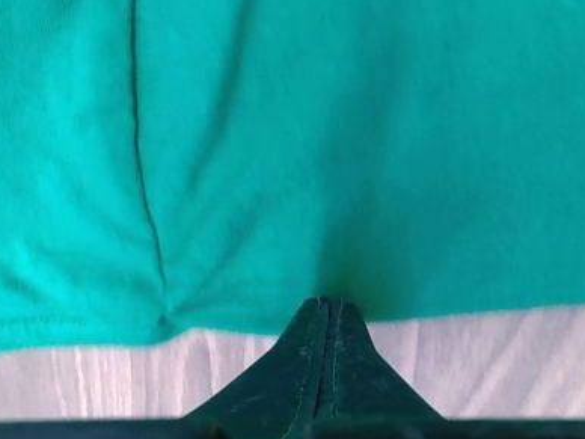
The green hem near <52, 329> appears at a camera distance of 0.181 m.
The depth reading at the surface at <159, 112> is 0.135 m.
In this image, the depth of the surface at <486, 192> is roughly 0.126 m.
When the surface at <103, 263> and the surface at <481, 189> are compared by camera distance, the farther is the surface at <103, 263>.
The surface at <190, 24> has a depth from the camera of 0.123 m.
